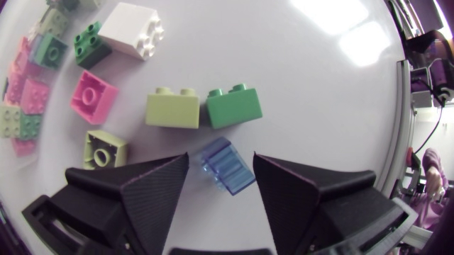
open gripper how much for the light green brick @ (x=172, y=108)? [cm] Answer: 2.0 centimetres
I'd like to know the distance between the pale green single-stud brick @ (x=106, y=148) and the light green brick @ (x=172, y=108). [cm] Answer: 6.1 centimetres
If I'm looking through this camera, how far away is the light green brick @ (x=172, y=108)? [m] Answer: 0.090 metres
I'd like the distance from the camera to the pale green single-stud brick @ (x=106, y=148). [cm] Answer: 9.3 centimetres
